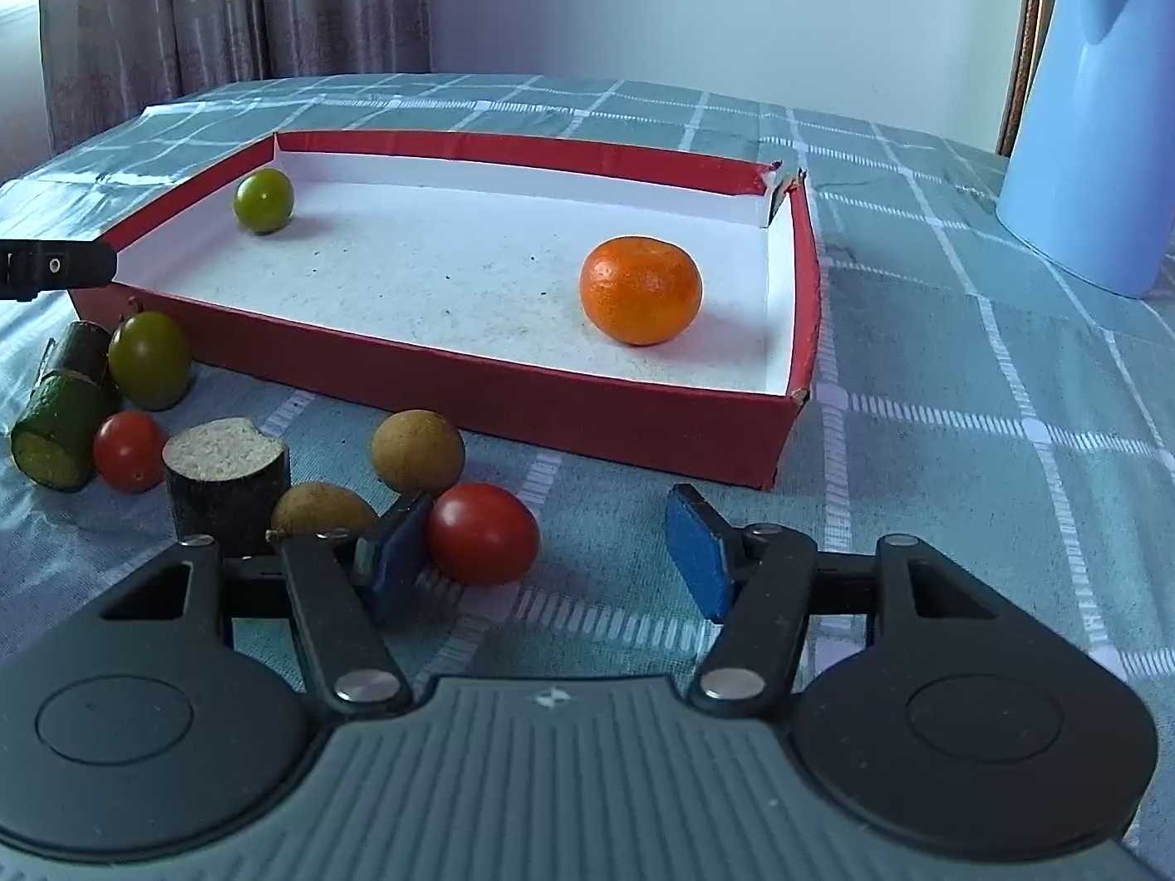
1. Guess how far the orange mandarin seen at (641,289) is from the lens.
Approximately 0.214 m.
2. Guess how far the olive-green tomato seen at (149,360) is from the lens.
Approximately 0.187 m.
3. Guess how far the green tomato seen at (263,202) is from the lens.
Approximately 0.300 m.
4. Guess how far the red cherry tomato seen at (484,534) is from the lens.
Approximately 0.137 m.
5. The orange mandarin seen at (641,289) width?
Approximately 0.045 m.
